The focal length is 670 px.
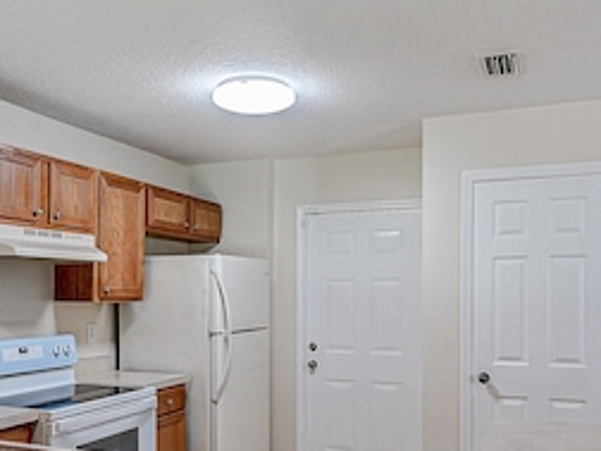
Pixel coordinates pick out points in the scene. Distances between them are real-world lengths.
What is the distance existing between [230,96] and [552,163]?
1.75 m

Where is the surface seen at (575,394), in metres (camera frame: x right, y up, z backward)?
(1.46, -0.91, -3.52)

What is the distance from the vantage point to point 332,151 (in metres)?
4.79

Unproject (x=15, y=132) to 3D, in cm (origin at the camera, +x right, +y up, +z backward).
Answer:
(-150, 47, -359)

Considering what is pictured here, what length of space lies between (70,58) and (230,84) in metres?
0.71

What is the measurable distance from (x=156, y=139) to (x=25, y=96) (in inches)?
40.2

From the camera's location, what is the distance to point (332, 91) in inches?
135

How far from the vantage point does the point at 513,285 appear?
3.73 m

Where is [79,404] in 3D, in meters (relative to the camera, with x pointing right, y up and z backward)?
(-1.04, -0.85, -3.05)

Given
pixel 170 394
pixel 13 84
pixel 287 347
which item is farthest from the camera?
pixel 287 347

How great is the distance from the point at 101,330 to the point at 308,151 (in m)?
1.86

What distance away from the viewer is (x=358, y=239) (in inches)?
188

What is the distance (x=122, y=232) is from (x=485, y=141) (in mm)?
2162

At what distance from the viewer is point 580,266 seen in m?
3.61

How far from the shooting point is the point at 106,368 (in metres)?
4.28

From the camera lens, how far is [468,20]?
2.62m

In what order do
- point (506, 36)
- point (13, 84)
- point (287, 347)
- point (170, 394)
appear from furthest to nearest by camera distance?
point (287, 347) → point (170, 394) → point (13, 84) → point (506, 36)

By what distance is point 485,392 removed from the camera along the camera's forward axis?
12.2 ft

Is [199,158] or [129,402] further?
[199,158]

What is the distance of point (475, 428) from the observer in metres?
3.71

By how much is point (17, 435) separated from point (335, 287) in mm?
2589

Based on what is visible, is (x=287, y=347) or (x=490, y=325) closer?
(x=490, y=325)
